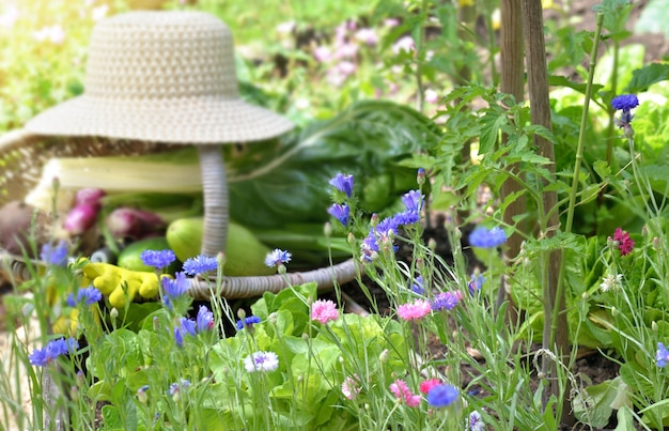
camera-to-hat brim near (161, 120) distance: 168cm.
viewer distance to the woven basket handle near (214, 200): 159cm.
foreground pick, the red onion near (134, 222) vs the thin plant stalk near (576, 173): The thin plant stalk.
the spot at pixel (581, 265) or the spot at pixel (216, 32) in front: The spot at pixel (581, 265).
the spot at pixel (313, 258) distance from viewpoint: 165cm.
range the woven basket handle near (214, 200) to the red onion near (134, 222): 17cm.
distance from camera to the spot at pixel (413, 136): 178cm.
